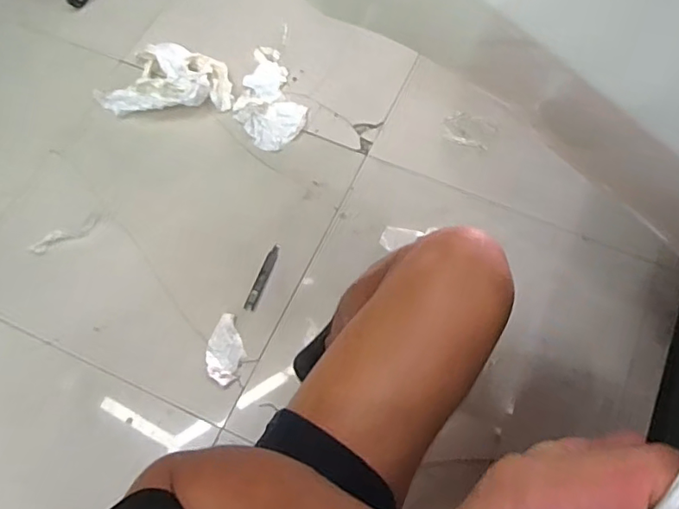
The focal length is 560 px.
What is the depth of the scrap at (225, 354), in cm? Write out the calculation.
Opposite edges: (235, 316), (212, 379)
Real size across the view: about 12.1 cm
Size in pixels = sqrt((235 - 212)^2 + (379 - 316)^2) = 67 px
Depth = focal length * real size / size in pixels = 560 * 12.1 / 67 = 101.1 cm
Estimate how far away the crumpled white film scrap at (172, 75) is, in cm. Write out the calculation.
Opposite edges: (95, 93), (232, 86)
Real size across the view: about 29.9 cm
Size in pixels = sqrt((232 - 95)^2 + (93 - 86)^2) = 137 px
Depth = focal length * real size / size in pixels = 560 * 29.9 / 137 = 122.2 cm
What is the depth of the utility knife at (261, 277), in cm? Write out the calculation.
Opposite edges: (277, 244), (248, 310)
Real size across the view: about 13.7 cm
Size in pixels = sqrt((277 - 248)^2 + (310 - 244)^2) = 72 px
Depth = focal length * real size / size in pixels = 560 * 13.7 / 72 = 106.6 cm
